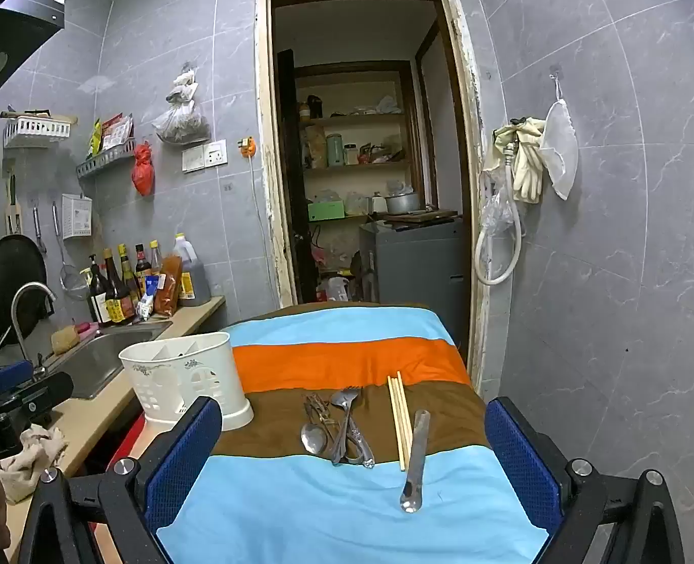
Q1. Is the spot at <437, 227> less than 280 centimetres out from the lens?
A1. yes

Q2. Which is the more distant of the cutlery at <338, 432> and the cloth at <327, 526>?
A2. the cutlery

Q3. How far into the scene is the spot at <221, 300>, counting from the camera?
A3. 104.3 centimetres

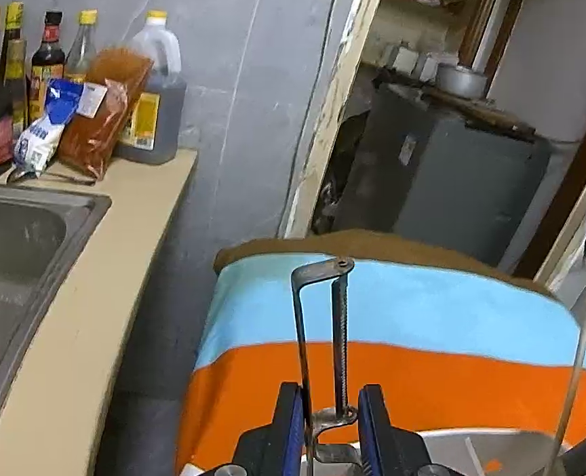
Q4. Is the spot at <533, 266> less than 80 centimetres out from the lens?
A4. no

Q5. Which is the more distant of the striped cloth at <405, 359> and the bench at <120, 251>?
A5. the bench

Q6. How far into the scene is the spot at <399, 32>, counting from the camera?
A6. 187.6 centimetres

